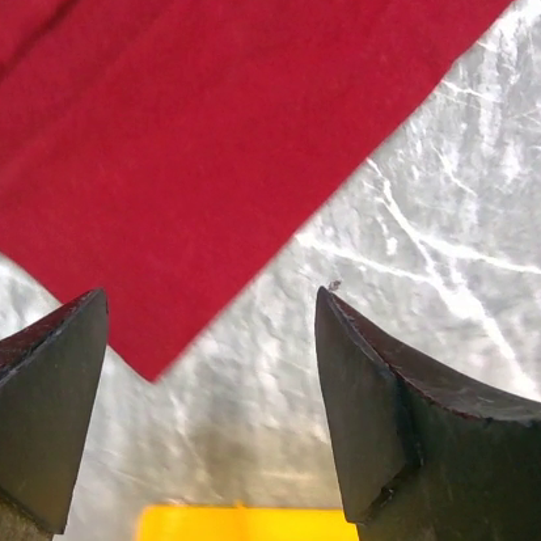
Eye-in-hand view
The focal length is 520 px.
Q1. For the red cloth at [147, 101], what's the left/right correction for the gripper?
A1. 3.2 centimeters to the left

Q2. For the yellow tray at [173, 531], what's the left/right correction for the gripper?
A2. 2.0 centimeters to the left

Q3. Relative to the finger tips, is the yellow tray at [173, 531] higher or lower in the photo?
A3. Lower

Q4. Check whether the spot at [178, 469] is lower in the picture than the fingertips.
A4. Yes

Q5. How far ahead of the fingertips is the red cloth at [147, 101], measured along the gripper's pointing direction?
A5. Approx. 12.1 centimeters

